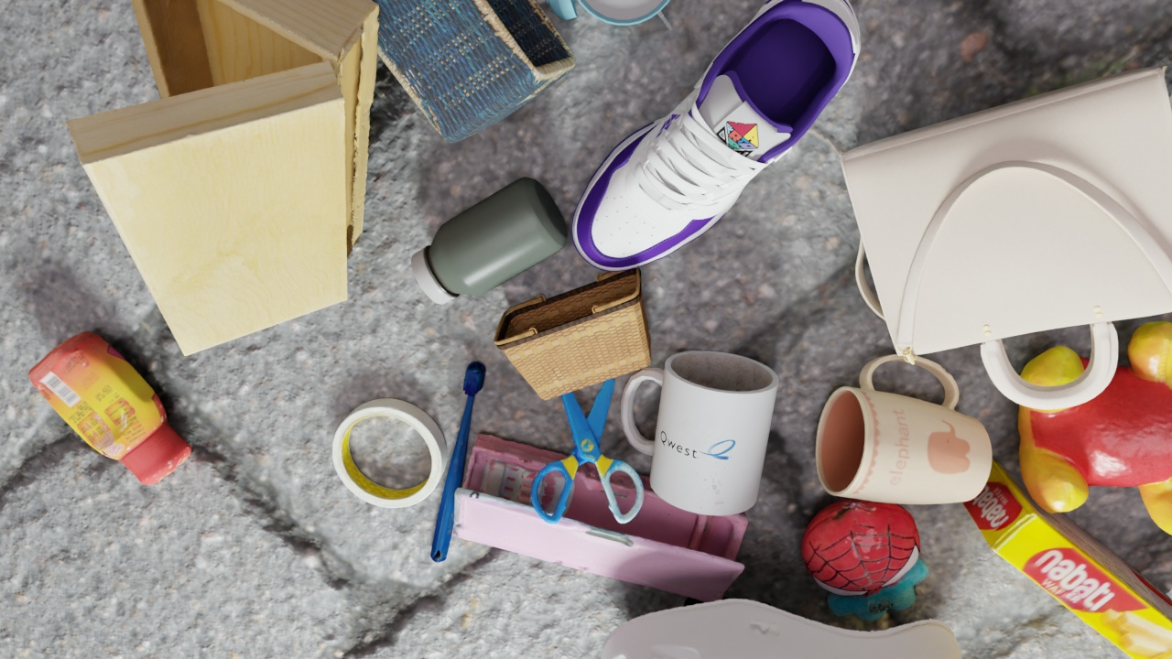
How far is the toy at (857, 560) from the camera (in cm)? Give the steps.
Edges: (804, 563), (925, 563)
Physical size across the line of sight ≈ 9.6 cm
Size in the image = 925 − 804 = 121 px
Focal length ≈ 840 px
Distance = focal length × physical size / size in the image = 840 × 9.6 / 121 = 66.6 cm
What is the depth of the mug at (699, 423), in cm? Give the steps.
Edges: (701, 350), (702, 515)
Physical size across the line of sight ≈ 12.5 cm
Size in the image = √((702 − 701)² + (515 − 350)²) = 165 px
Distance = focal length × physical size / size in the image = 840 × 12.5 / 165 = 63.6 cm
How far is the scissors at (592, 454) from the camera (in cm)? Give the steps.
Edges: (614, 380), (615, 518)
Physical size across the line of sight ≈ 10.6 cm
Size in the image = √((615 − 614)² + (518 − 380)²) = 138 px
Distance = focal length × physical size / size in the image = 840 × 10.6 / 138 = 64.5 cm
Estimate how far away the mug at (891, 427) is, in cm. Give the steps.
Edges: (815, 440), (991, 441)
Physical size across the line of sight ≈ 13.0 cm
Size in the image = √((991 − 815)² + (441 − 440)²) = 176 px
Distance = focal length × physical size / size in the image = 840 × 13.0 / 176 = 62.0 cm
